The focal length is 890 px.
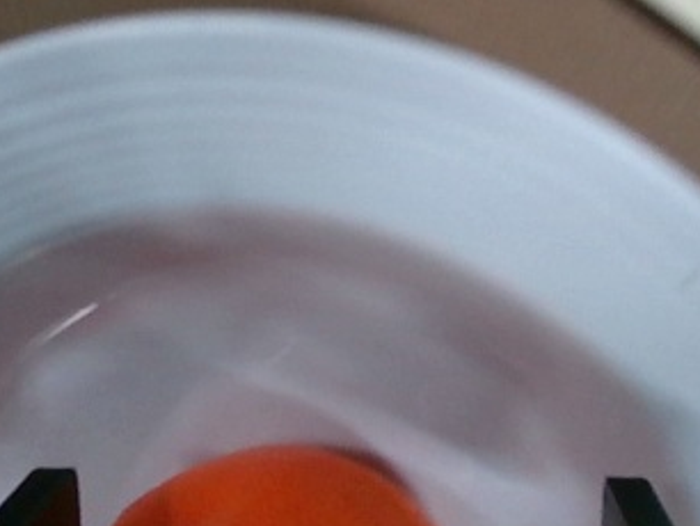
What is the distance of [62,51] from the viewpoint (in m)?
0.13

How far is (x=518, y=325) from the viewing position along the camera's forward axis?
0.513 ft

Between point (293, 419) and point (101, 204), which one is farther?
point (293, 419)

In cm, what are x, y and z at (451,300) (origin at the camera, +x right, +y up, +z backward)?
(1.8, -0.6, -15.7)

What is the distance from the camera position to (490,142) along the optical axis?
13.6cm

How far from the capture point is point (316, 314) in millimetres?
163

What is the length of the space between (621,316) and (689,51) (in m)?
0.05

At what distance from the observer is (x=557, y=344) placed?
15.5 cm

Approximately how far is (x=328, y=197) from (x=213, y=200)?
0.064 ft

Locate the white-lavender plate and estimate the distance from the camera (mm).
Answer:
(346,122), 138 mm

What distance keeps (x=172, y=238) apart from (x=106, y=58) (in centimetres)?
3.7

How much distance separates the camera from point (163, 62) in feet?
0.43

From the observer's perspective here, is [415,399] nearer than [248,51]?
No

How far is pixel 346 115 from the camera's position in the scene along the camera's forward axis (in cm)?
13.7

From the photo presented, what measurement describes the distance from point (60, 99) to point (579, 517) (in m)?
0.12

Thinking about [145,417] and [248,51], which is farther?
[145,417]

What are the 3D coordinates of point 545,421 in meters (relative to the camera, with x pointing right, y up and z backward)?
(0.036, -0.029, -0.164)

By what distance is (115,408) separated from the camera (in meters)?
0.17
